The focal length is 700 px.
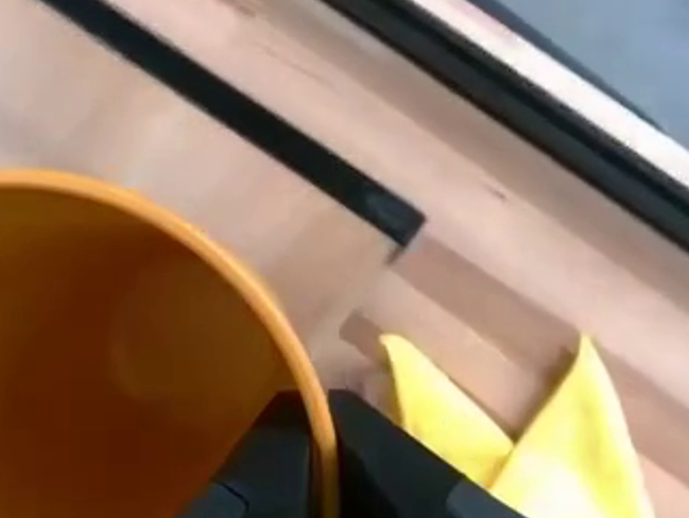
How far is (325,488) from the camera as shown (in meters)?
0.086

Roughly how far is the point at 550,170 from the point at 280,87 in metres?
0.151

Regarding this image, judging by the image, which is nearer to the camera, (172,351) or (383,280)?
(172,351)

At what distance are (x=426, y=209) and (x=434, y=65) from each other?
0.076 meters

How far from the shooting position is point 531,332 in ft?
1.233

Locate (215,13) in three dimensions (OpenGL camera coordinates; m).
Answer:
(-0.072, 0.135, -0.386)

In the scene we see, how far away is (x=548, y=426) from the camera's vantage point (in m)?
0.363

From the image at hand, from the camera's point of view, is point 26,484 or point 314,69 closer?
point 26,484

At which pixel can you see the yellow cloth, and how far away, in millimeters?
[533,482], 355 millimeters

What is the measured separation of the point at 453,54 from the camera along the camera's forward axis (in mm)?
382

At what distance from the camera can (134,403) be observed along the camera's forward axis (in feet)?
0.493

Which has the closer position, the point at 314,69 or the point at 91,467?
the point at 91,467

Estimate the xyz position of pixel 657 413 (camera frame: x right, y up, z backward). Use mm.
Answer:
(159, -80, -374)

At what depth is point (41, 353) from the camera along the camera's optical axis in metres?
0.137

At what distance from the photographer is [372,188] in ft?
0.657

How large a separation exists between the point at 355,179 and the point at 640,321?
0.239 meters

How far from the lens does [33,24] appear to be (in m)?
0.231

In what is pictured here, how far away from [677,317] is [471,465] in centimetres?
13.2
